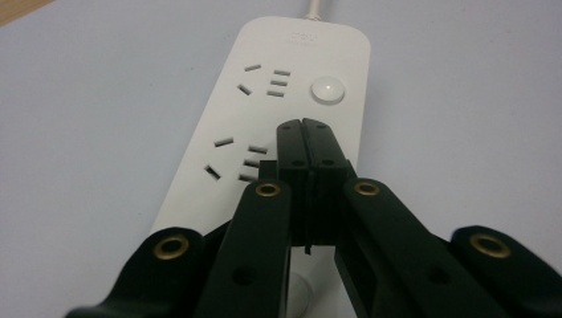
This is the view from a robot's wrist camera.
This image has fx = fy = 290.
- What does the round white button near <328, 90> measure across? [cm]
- Just about 1.6 cm.
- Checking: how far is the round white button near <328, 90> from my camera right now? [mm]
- It's roughly 130 mm from the lens.
